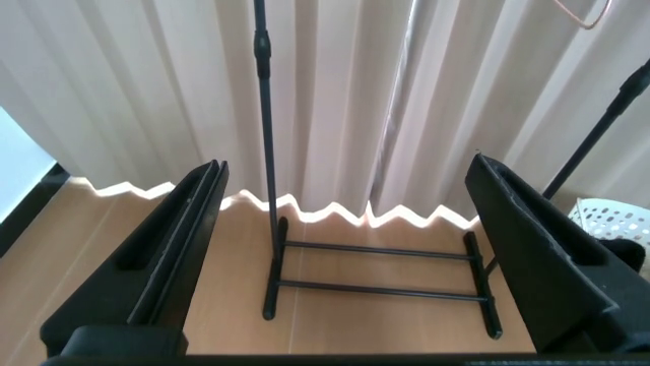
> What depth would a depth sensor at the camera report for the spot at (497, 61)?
Around 89.2 centimeters.
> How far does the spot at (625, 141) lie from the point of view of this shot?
Around 106.1 centimeters.
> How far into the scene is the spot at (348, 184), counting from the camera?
Around 129.4 centimeters.
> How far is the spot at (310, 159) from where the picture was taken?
Around 115.9 centimeters.
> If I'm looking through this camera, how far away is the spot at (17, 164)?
Around 123.8 centimeters.
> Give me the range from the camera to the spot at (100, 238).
Around 128.9 centimeters.
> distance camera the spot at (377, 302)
Around 116.3 centimeters.
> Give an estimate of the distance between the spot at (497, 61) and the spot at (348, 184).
Around 63.9 centimeters.
